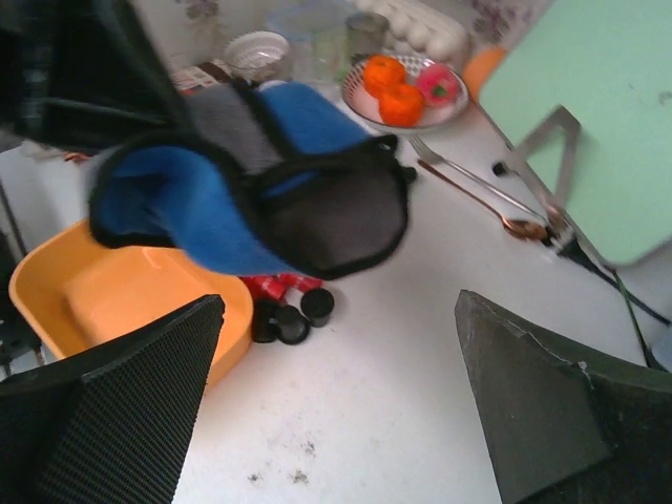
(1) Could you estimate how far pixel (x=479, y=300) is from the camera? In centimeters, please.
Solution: 13.1
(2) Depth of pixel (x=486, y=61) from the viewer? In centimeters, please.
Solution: 63.2
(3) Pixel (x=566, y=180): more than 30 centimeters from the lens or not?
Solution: yep
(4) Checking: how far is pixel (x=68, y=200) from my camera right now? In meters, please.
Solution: 0.565
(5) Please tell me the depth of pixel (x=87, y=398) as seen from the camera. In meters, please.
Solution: 0.073
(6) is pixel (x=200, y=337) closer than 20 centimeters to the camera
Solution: yep
